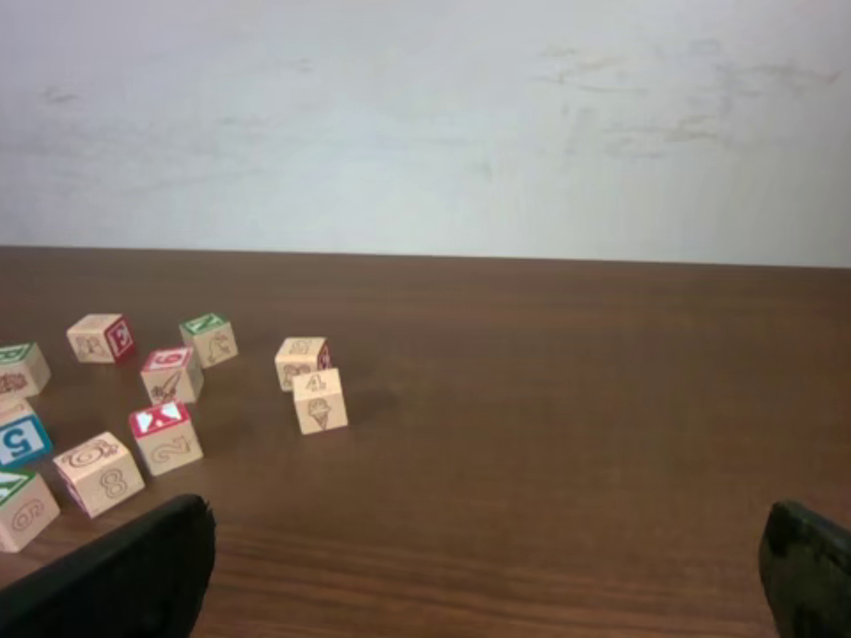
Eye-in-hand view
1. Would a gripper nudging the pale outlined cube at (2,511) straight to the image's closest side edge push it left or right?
left
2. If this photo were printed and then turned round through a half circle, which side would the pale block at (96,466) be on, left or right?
right
